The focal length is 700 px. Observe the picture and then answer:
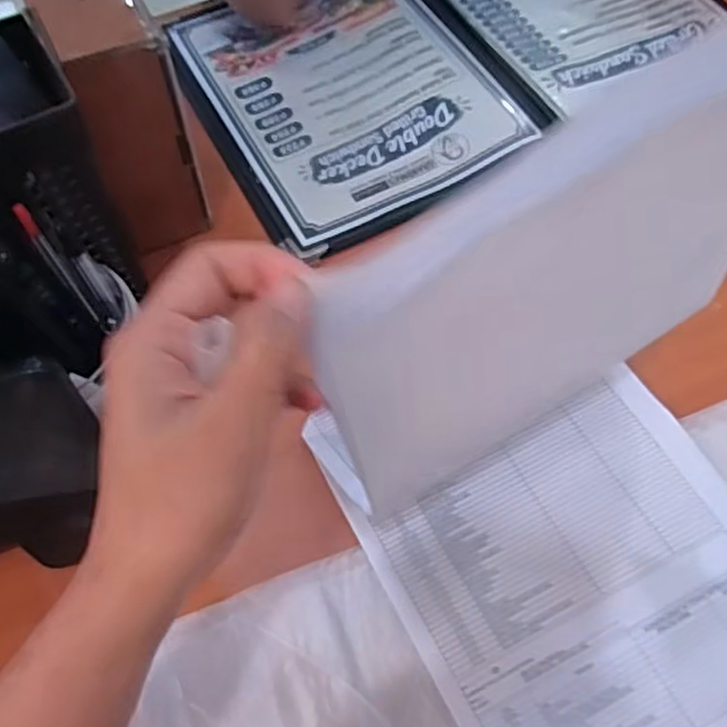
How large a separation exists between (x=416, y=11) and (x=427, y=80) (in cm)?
8.8

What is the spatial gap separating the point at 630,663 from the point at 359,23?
576 millimetres

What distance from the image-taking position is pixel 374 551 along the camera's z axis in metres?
0.41

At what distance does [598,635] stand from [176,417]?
0.28 metres

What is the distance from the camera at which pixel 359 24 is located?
668mm

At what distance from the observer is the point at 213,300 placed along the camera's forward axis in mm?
224

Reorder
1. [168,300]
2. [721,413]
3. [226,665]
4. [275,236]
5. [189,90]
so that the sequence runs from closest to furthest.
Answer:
[168,300] → [226,665] → [721,413] → [275,236] → [189,90]

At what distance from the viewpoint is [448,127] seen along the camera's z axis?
588 millimetres

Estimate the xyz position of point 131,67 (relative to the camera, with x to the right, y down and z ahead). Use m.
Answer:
(-0.139, -0.174, 0.444)

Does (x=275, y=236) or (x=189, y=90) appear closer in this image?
(x=275, y=236)

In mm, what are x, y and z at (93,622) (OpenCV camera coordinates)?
(-80, 77, 200)

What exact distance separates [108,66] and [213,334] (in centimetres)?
30.3

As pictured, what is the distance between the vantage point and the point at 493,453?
0.43m

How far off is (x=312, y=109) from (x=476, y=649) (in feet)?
1.50

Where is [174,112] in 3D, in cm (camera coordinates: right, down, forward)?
(-12.2, -15.9, 47.6)

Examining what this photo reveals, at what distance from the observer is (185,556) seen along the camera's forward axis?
0.660 feet

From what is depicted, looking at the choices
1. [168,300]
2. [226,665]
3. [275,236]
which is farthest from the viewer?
[275,236]

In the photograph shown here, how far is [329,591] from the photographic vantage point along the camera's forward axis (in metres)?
0.40

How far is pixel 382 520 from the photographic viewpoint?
1.371 feet

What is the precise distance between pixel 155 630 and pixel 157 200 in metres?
0.36

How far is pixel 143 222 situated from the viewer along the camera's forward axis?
51.5cm

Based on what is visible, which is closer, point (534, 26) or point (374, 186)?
point (374, 186)

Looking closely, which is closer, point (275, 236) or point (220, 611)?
point (220, 611)
